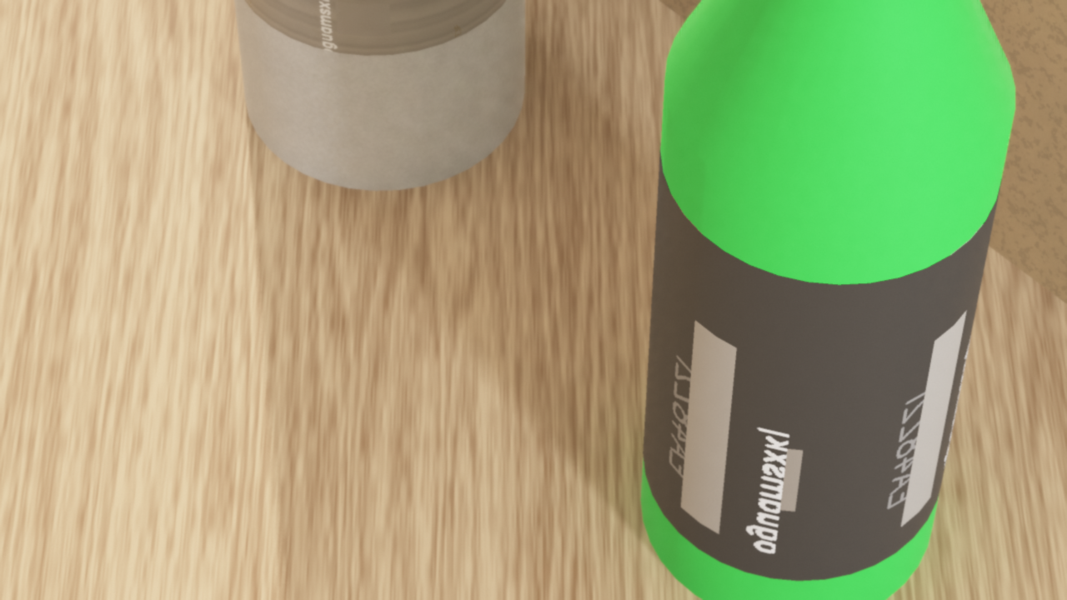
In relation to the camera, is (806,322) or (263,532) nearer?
(806,322)

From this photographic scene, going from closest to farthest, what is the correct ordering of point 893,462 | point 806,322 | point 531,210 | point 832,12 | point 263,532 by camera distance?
point 832,12
point 806,322
point 893,462
point 263,532
point 531,210

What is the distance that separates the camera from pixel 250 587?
1.712ft

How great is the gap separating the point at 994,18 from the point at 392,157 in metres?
0.13

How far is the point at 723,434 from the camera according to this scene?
0.48 meters

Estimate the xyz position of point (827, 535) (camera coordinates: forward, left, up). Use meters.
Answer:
(0.494, -0.052, -0.041)

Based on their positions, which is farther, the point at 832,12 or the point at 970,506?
the point at 970,506

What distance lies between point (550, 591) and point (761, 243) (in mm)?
109

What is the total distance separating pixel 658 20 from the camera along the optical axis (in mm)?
616

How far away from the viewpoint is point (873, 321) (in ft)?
1.47

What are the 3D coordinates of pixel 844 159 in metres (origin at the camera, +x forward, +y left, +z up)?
(0.424, -0.047, 0.021)

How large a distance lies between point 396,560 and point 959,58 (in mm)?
160

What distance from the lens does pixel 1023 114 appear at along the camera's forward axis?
1.782 ft

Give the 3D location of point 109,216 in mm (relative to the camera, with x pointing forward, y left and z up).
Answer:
(580, 87, 17)

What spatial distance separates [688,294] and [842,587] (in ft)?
0.25

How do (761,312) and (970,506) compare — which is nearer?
(761,312)

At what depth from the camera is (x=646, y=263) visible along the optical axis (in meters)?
0.57

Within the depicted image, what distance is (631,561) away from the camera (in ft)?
1.73

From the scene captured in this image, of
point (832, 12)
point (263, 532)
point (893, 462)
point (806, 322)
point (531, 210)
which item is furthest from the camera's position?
point (531, 210)

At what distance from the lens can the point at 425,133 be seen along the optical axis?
1.881ft

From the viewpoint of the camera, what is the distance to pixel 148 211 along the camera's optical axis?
1.905 feet

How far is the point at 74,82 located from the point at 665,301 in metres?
0.18

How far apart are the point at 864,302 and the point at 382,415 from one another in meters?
0.13
